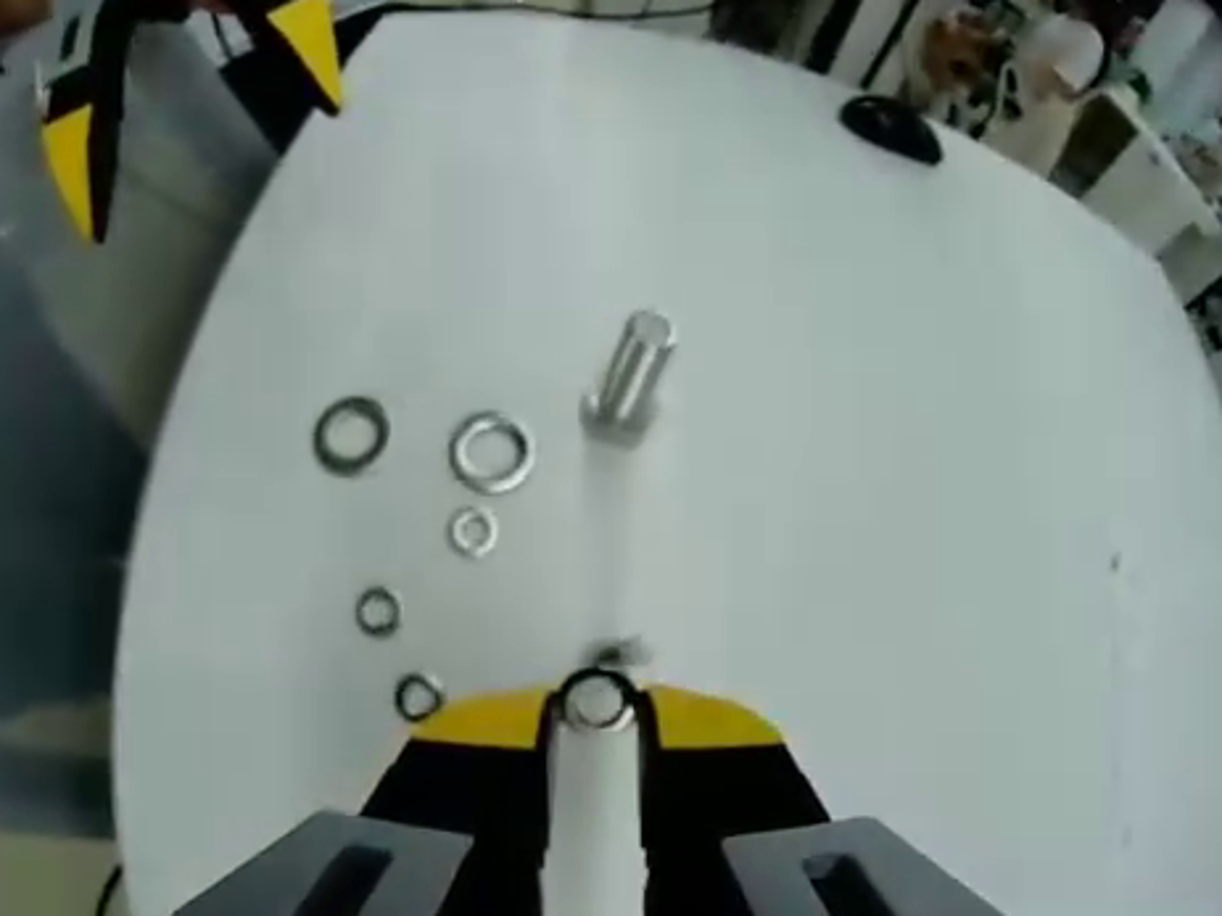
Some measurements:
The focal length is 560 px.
So how far away from us is the small washer at pixel 484,423 in this picture?
=> 234 millimetres
Does the small washer at pixel 484,423 stretch wider than 20 millimetres? Reply YES or NO.
=> YES
